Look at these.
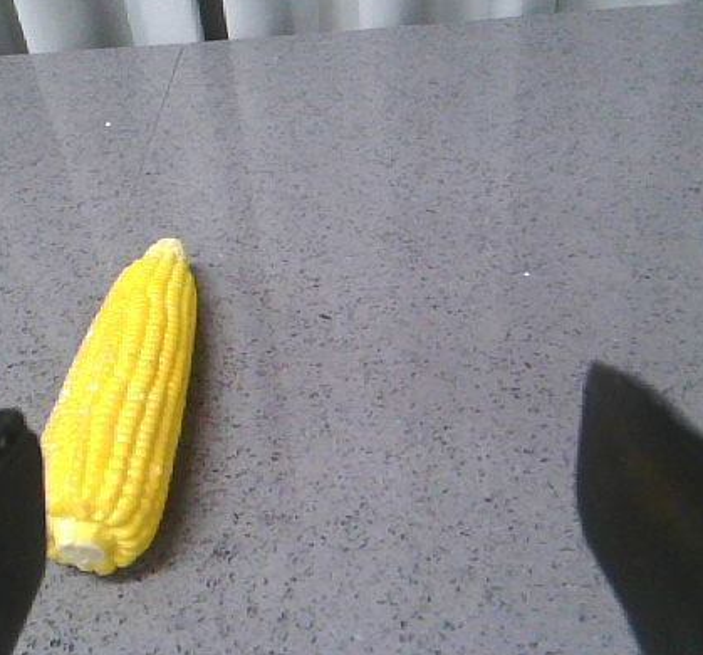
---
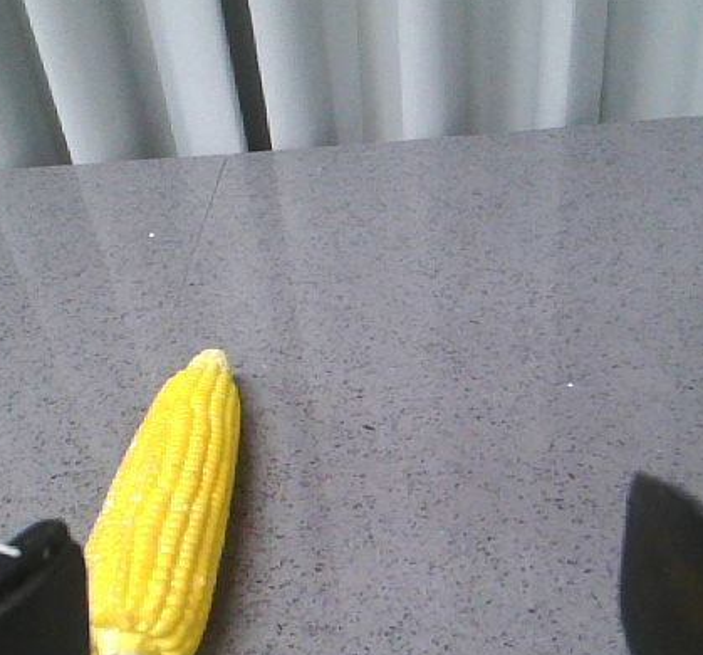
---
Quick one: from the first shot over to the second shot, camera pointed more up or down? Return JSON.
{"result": "up"}
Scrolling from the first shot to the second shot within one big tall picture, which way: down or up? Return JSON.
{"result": "up"}
